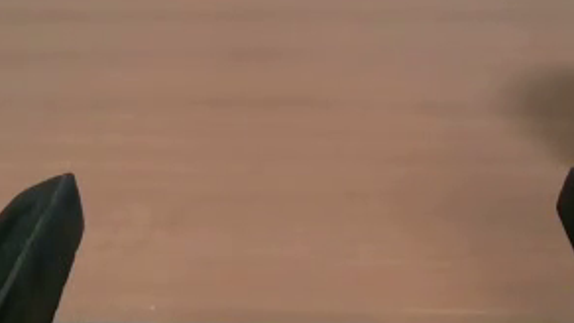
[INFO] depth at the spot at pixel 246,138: 55.7 cm
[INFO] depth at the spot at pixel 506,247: 44.3 cm
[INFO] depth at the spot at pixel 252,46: 70.4 cm
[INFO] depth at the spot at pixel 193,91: 62.5 cm
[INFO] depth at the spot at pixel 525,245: 44.4 cm
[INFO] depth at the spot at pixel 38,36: 73.5 cm
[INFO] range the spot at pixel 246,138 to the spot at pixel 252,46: 18.1 cm
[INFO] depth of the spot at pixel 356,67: 66.3 cm
